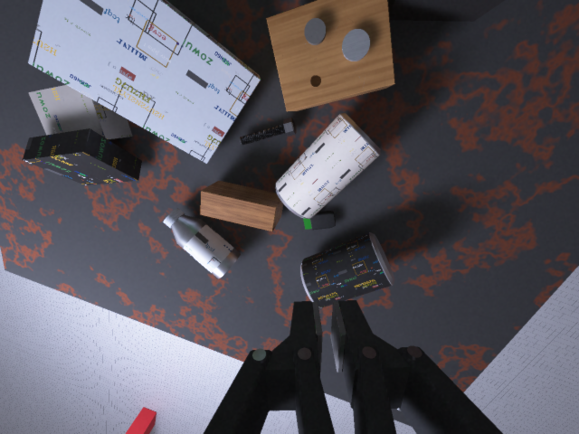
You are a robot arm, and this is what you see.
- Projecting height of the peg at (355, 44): 0.006 metres
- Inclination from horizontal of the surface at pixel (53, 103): 0 degrees
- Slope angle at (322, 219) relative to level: 2 degrees
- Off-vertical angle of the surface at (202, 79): 66 degrees
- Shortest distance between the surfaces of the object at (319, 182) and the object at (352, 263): 0.055 metres
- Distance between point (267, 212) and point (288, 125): 0.113 metres
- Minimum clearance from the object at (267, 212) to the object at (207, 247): 0.031 metres
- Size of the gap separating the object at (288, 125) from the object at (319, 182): 0.028 metres
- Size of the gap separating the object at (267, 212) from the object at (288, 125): 0.060 metres
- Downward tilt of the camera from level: 66 degrees
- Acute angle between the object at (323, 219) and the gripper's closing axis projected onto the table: 11 degrees
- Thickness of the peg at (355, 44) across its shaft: 0.025 metres
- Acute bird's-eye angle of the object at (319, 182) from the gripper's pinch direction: 47 degrees
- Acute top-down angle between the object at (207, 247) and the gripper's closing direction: 44 degrees
